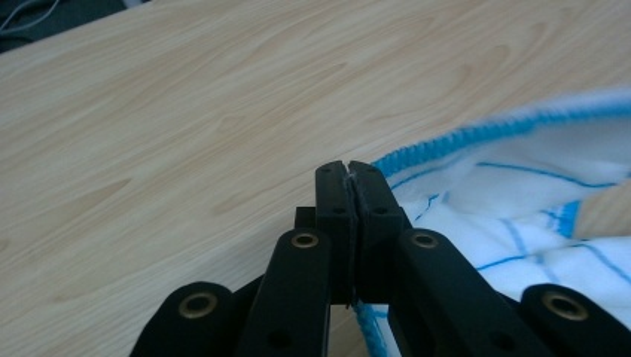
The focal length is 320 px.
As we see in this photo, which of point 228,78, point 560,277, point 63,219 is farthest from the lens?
point 228,78

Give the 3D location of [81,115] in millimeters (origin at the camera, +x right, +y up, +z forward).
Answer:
(-174, 47, 238)

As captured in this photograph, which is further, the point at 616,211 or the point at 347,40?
the point at 347,40

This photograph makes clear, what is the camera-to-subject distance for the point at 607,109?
0.714ft

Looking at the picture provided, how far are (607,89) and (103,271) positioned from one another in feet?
1.146

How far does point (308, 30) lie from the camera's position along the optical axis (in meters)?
0.281

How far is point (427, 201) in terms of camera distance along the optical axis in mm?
191

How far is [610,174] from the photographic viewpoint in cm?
19.3

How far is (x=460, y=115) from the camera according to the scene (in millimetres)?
223

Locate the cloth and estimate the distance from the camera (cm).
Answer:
[521,194], 18.8 cm

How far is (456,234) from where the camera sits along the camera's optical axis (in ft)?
0.591

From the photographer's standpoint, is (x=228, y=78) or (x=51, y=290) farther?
(x=228, y=78)

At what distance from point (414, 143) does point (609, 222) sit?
11.4 centimetres

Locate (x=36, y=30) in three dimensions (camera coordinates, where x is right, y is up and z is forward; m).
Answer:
(-1.185, 0.631, 1.363)

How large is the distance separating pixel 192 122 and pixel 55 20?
1.695m

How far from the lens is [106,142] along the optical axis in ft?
0.733

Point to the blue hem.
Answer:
(362, 320)

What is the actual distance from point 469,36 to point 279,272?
28.1 centimetres

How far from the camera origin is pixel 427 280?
6.1 centimetres
